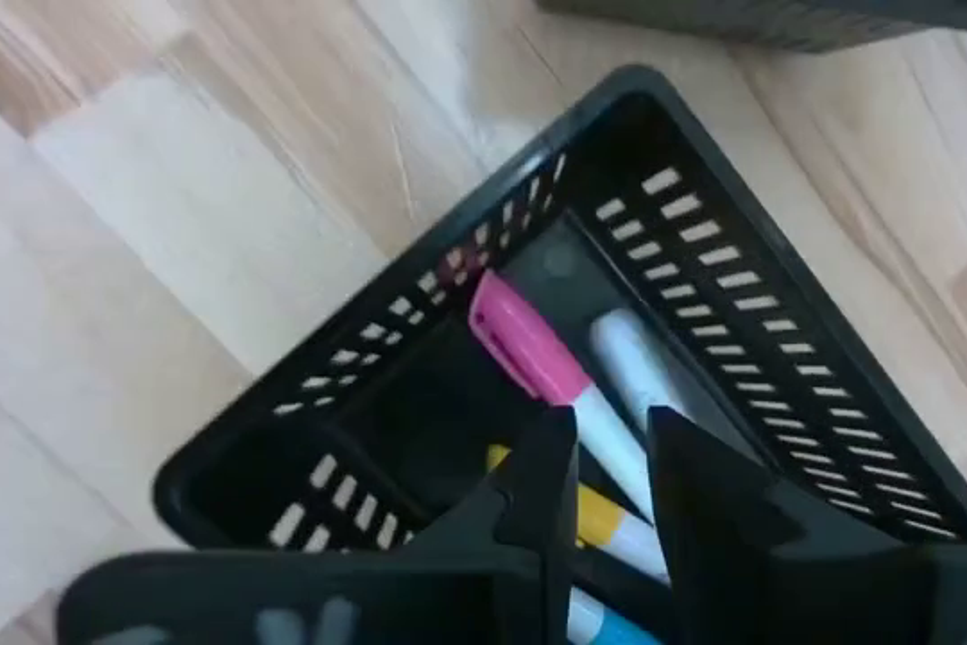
The fingertips would draw even with the pink-capped marker at x=554, y=387 after a forward move of 3.4 cm.
To reach the pink-capped marker at x=554, y=387, the hand has to go left.
